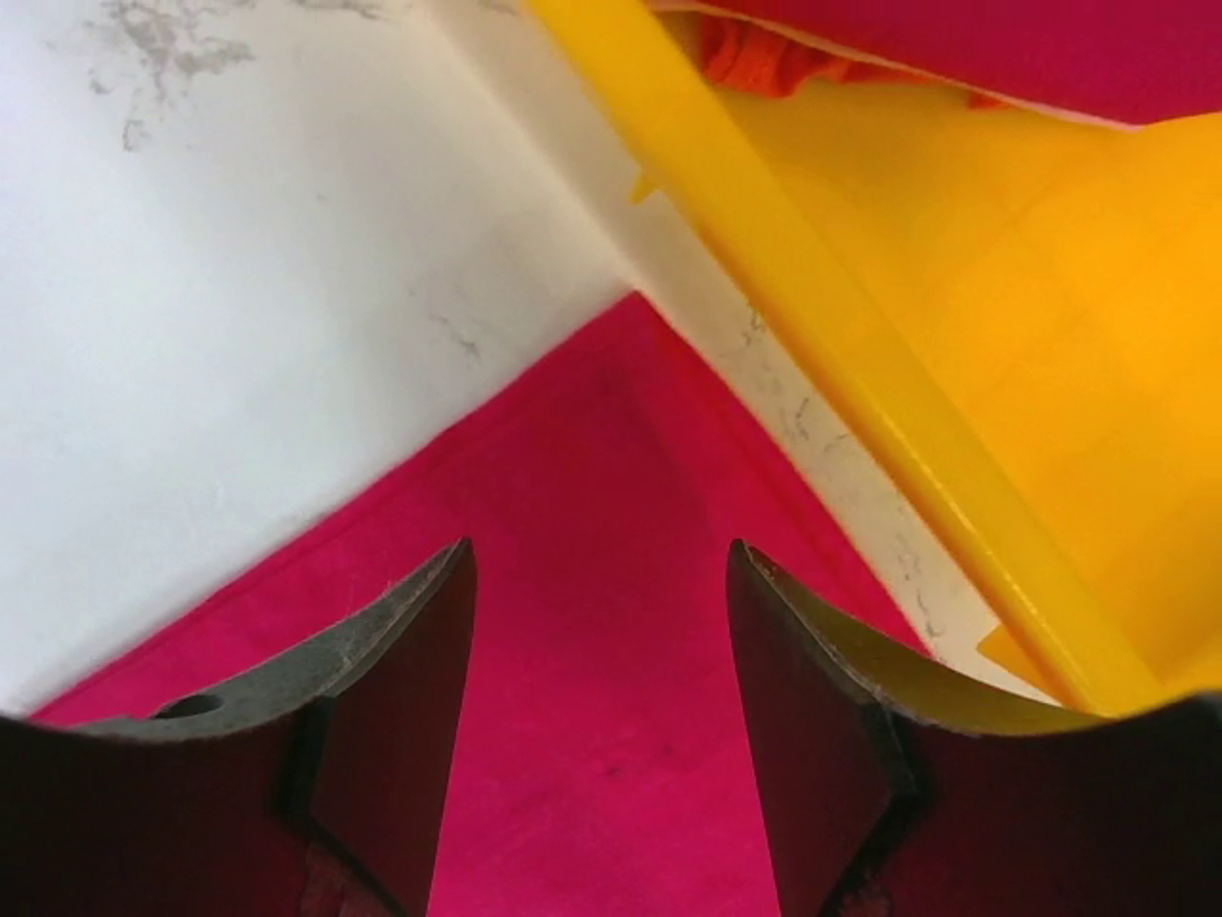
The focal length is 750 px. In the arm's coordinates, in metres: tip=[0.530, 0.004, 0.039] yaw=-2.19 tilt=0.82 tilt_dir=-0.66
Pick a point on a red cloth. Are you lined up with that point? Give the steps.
Red cloth: at (604, 482)
Going straight down, the gripper lands at: (594, 547)
Error right in the image ≈ 0.002 m
Error up in the image ≈ 0.014 m
Image right, in the arm's axes = (cos(yaw), sin(yaw)) = (cos(-2.19), sin(-2.19)) = (-0.580, -0.814)
Image up, in the arm's axes = (-sin(yaw), cos(yaw)) = (0.814, -0.580)
Move = error right · image right + error up · image up = 0.002 · (-0.580, -0.814) + 0.014 · (0.814, -0.580) = (0.010, -0.010) m
Goal = tip + move = (0.530, 0.004) + (0.010, -0.010) = (0.540, -0.006) m
Distance to move = √(0.010² + (-0.010)²) = 0.014 m
Lined up (within 0.02 m)? 0.014 < 0.02, so yes
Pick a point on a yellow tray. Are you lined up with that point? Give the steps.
Yellow tray: at (990, 281)
Going straight down, the gripper lands at: (594, 547)
Error right in the image ≈ 0.089 m
Error up in the image ≈ 0.059 m
Image right, in the arm's axes = (cos(yaw), sin(yaw)) = (cos(-2.19), sin(-2.19)) = (-0.580, -0.814)
Image up, in the arm's axes = (-sin(yaw), cos(yaw)) = (0.814, -0.580)
Move = error right · image right + error up · image up = 0.089 · (-0.580, -0.814) + 0.059 · (0.814, -0.580) = (-0.004, -0.107) m
Goal = tip + move = (0.530, 0.004) + (-0.004, -0.107) = (0.526, -0.103) m
Distance to move = √((-0.004)² + (-0.107)²) = 0.107 m
Lined up (within 0.02 m)? 0.107 ≥ 0.02, so no
